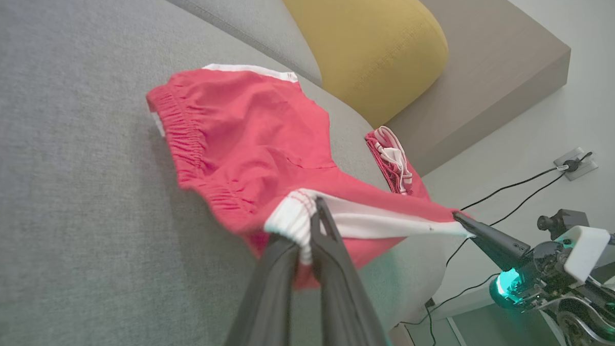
please estimate depth for the point at (552, 209) -> 33.1 in.
Which one is less deep in the scene, the point at (295, 9) or the point at (418, 188)? -> The point at (418, 188).
Which is further off, the point at (162, 3) or the point at (119, 30)? -> The point at (162, 3).
